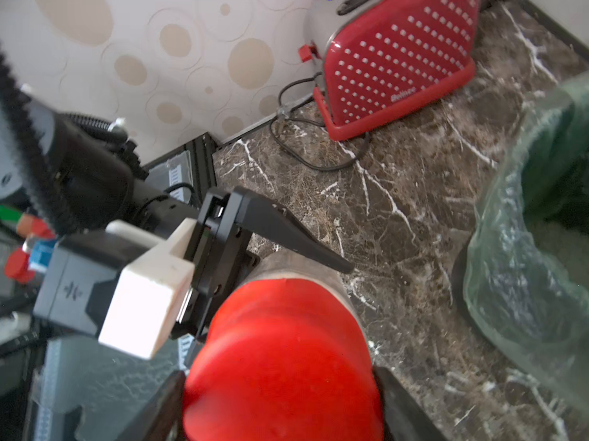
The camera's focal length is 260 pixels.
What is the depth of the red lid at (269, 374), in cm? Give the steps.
Actual size ≈ 5.5 cm
Opposite edges: (189, 374), (372, 374)
Size in the image = 372 − 189 = 183 px
Depth = focal length × actual size / size in the image = 260 × 5.5 / 183 = 7.8 cm
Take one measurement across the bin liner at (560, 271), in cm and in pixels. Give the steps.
Actual size ≈ 20.6 cm
Opposite edges: (560, 86), (560, 396)
Size in the image = 396 − 86 = 310 px
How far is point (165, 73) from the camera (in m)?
0.559
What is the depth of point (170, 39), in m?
0.511
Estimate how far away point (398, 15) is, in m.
0.379
